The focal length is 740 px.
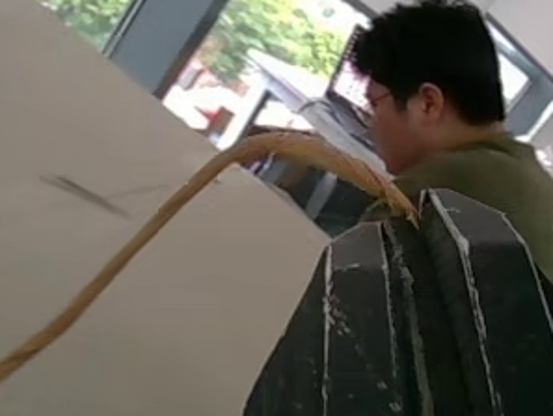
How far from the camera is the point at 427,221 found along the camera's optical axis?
0.288 ft

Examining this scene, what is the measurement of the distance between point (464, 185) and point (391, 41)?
0.791ft

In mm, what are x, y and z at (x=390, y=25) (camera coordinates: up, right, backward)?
(264, 165, -1047)

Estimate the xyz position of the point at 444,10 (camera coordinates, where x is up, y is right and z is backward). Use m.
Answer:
(0.281, 0.239, -1.022)

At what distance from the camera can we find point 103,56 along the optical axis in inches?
30.87

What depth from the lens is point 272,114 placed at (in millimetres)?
1970

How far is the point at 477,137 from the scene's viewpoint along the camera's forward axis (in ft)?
3.40

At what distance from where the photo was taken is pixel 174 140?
0.70 metres

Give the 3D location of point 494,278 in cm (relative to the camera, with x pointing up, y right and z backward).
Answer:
(-0.7, 2.1, -7.0)

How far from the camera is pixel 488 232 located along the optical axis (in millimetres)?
77

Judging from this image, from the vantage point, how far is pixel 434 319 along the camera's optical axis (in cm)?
7.0

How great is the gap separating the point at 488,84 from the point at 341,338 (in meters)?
1.02

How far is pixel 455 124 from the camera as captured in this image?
40.69 inches

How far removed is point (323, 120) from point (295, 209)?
0.90m

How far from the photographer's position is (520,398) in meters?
0.06

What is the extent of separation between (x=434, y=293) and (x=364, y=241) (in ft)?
0.04

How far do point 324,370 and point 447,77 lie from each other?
100.5cm
